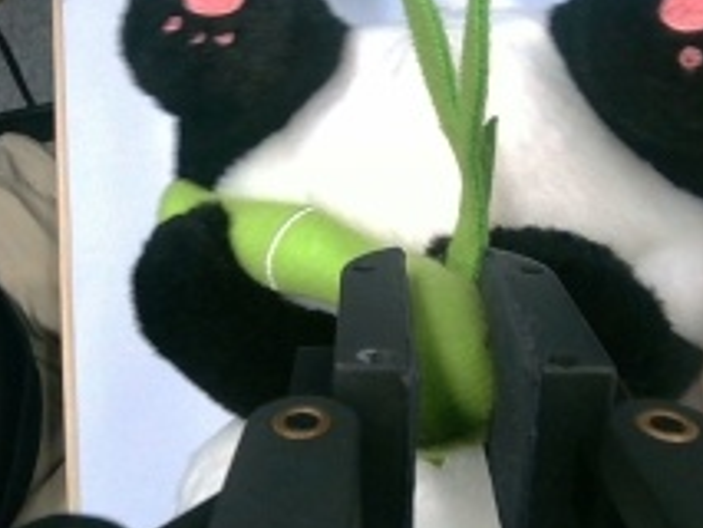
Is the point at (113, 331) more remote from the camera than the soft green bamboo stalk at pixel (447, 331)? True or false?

true

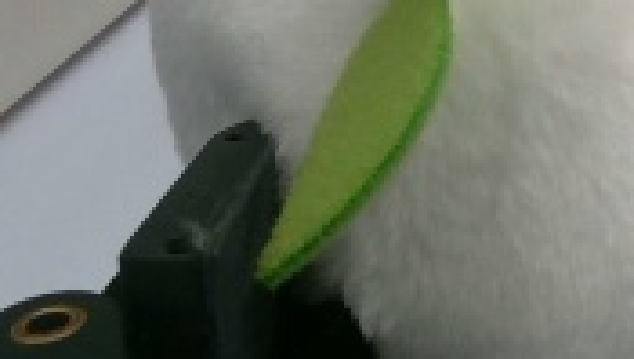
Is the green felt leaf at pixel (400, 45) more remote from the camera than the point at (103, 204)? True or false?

false

